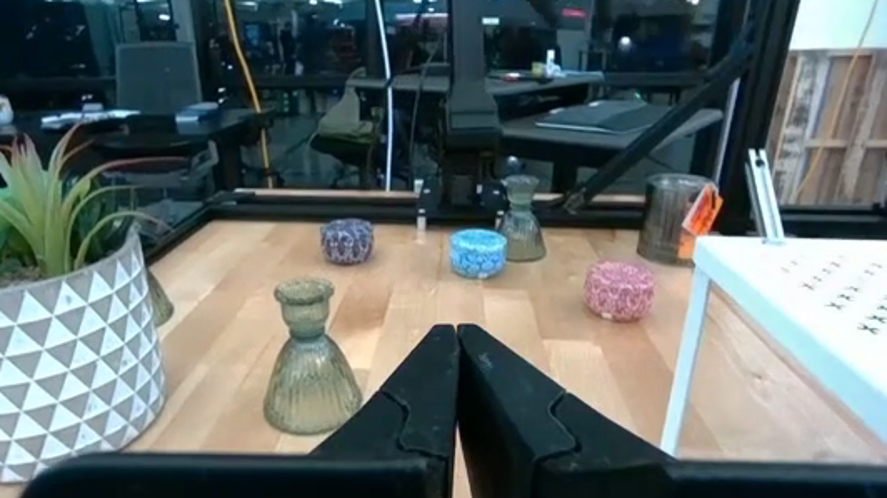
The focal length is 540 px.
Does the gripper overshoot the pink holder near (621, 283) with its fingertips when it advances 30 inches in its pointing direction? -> yes
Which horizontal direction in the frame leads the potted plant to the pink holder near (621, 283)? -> right
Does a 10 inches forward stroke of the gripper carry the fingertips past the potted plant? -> yes
